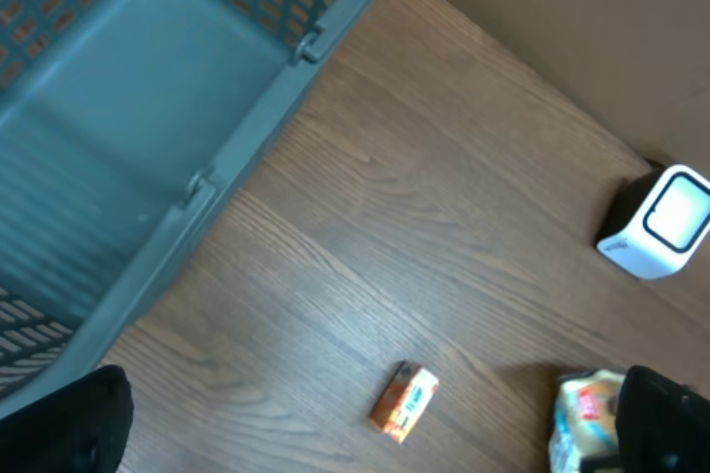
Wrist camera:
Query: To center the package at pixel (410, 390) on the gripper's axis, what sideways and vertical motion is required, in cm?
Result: 4.4 cm to the right and 28.0 cm down
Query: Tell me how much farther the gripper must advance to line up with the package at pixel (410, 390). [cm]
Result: 27.8 cm
